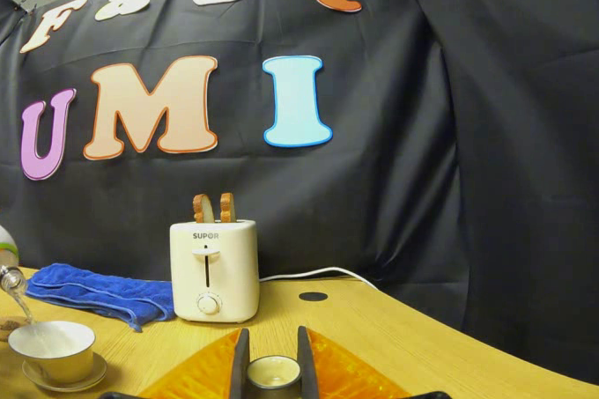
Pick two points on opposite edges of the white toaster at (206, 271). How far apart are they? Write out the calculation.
Physical size ≈ 13.9 cm
Opposite edges: (170, 273), (258, 269)
Size in the image = sqrt((258 - 170)^2 + (273 - 269)^2) = 88 px
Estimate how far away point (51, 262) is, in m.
0.679
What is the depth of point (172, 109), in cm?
69.2
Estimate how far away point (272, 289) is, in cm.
62.6
